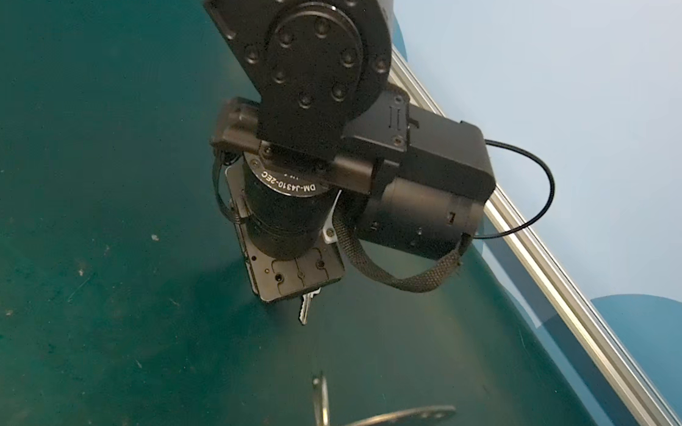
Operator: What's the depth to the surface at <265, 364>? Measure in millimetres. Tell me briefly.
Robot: Looking through the camera, the surface at <265, 364> is about 334 mm away.
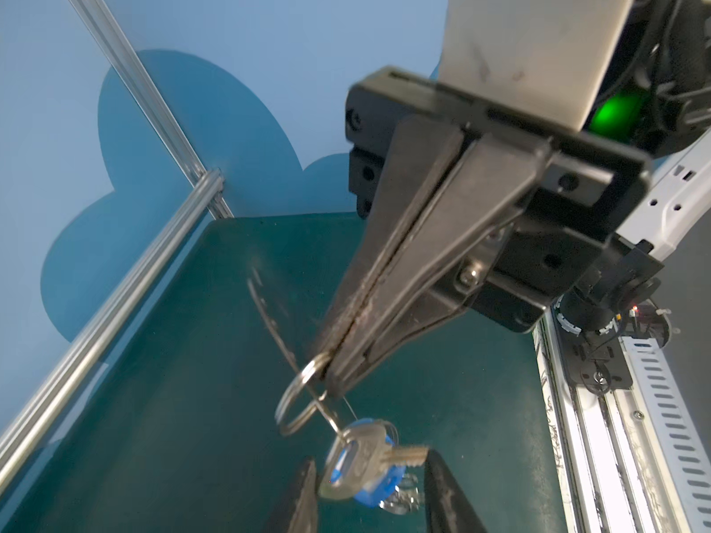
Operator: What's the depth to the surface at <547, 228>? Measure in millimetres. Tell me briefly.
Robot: Looking through the camera, the surface at <547, 228> is about 101 mm away.
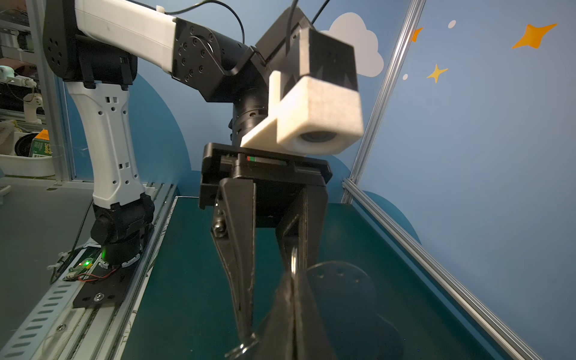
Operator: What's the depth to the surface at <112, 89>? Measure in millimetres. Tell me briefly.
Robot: Looking through the camera, the surface at <112, 89> is about 314 mm away.
